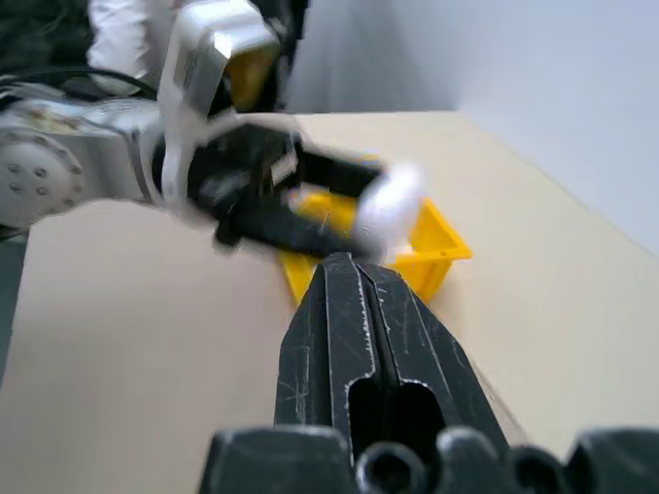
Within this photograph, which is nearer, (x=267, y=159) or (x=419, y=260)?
(x=267, y=159)

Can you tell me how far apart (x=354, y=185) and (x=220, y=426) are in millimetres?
207

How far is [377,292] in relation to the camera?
0.244 feet

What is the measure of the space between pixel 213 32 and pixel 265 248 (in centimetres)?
9.4

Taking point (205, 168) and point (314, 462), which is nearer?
point (314, 462)

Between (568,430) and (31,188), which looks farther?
(568,430)

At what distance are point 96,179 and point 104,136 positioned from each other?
0.030 meters

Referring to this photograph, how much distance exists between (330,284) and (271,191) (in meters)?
0.153

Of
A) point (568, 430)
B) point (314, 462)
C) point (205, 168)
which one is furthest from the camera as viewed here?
point (568, 430)

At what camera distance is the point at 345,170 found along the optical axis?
248 mm

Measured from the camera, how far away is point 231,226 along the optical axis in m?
0.203

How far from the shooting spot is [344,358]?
6.1 centimetres

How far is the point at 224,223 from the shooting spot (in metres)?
0.204

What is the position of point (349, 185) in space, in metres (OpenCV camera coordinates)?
(0.016, -0.038, 0.250)

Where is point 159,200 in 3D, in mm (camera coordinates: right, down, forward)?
(-96, -27, 236)

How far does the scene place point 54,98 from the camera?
22.1 cm

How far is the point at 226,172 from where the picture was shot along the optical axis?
0.680 feet

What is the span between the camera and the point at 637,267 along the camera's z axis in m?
0.557

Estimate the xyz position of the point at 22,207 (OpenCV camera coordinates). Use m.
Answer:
(-0.170, -0.022, 0.226)

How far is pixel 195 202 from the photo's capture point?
0.700 feet

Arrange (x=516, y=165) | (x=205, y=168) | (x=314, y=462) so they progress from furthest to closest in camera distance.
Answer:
(x=516, y=165)
(x=205, y=168)
(x=314, y=462)

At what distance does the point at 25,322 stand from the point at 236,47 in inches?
12.97

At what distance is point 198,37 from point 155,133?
0.076 metres
